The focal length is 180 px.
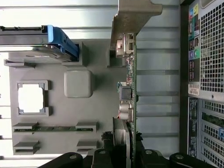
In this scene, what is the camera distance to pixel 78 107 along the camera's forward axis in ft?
1.052

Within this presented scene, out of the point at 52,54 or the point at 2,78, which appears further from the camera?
the point at 2,78

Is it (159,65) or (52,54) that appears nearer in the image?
(52,54)

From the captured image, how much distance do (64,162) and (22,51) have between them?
0.131 metres

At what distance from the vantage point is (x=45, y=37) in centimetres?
16.9

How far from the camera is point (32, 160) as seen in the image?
0.331 metres

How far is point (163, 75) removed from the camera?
325mm

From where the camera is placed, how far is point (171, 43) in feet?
1.059

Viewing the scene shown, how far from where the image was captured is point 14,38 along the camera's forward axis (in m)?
0.169

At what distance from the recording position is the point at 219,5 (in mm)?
222

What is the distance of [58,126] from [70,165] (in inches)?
9.52

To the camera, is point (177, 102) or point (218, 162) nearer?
point (218, 162)

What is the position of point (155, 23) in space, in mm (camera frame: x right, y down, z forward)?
(80, -111, 322)

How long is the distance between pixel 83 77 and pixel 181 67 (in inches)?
7.92

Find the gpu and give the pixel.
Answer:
[131, 68]

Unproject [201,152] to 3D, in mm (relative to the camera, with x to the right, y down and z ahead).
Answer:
(158, 120, 301)

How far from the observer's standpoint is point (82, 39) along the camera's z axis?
322 millimetres

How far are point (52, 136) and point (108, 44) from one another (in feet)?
0.654
